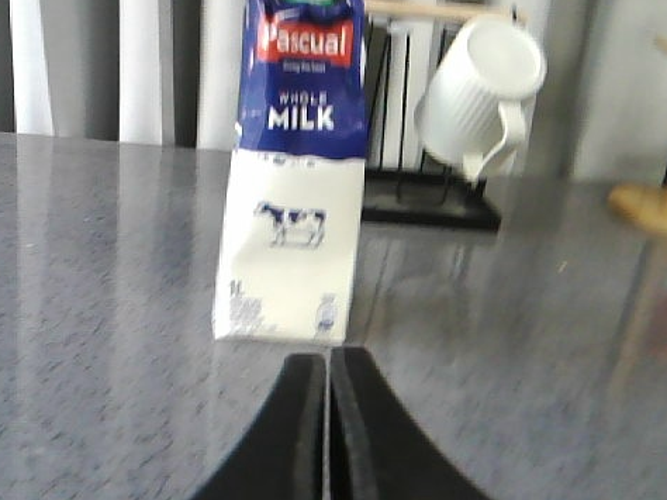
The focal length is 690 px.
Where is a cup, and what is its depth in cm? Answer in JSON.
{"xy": [469, 119], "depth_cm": 55.1}
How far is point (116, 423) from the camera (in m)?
0.312
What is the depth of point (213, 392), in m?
0.342
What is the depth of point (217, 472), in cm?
7.7
